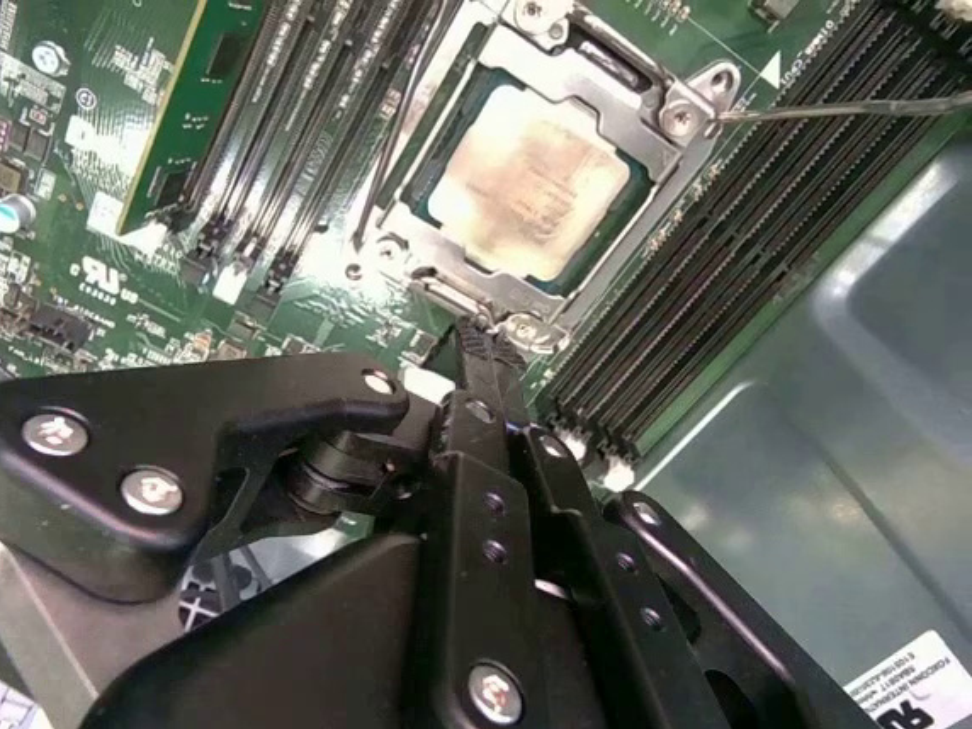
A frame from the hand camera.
distance camera the chip seen at [527, 187]
Answer:
7.0 inches
Determine the physical width of the chip seen at [527, 187].
Answer:
1.7 inches
Now find how far the motherboard seen at [226, 247] is from the chip seen at [527, 187].
Answer:
3.3 inches
How far does the motherboard lie from the point of view of this shot?
Answer:
7.3 inches
